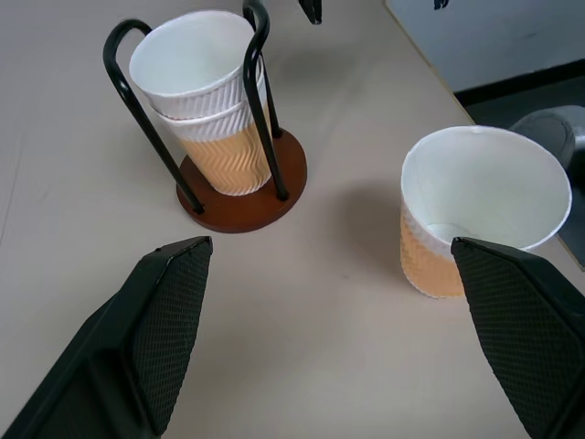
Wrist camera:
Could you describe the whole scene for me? Two dark gripper fingers reach over a pale tabletop. At the upper left, white and tan ridged cups are stacked in a stand with black loops and a round reddish-brown base. Another similar cup stands by itself on the right, near the table's edge.
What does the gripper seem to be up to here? It seems to be collecting or stacking cups using a stand on the table.
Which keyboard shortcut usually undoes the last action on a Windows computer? Ctrl+Z
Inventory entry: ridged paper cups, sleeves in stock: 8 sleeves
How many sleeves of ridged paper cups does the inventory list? 8 sleeves
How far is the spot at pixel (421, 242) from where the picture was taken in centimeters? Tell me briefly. Somewhere near 18 centimeters.
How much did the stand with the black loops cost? The photo can't tell me that.
